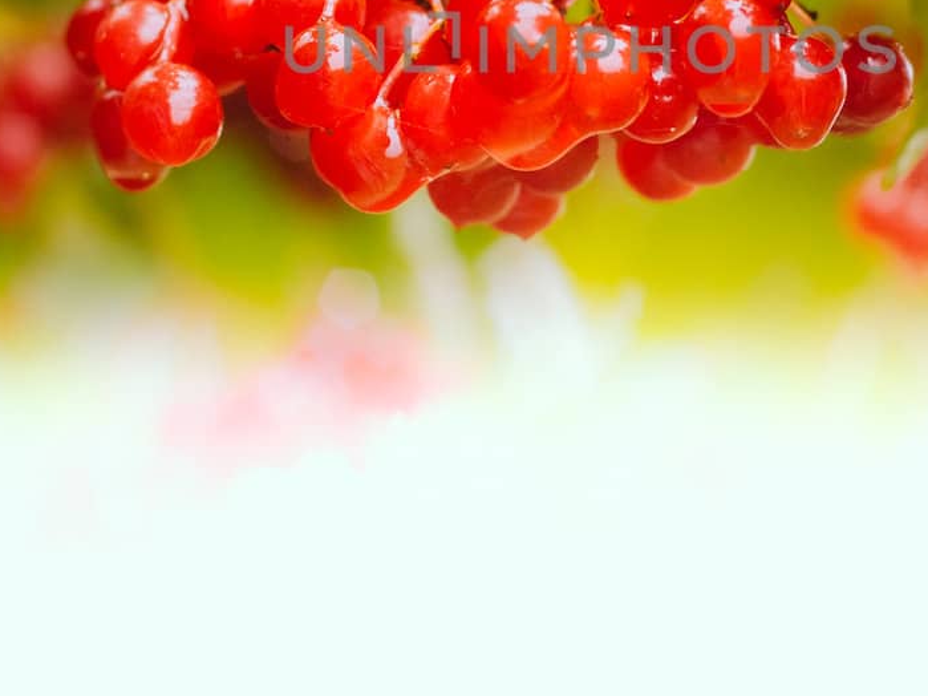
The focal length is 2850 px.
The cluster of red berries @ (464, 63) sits 24.2 centimeters from the camera.
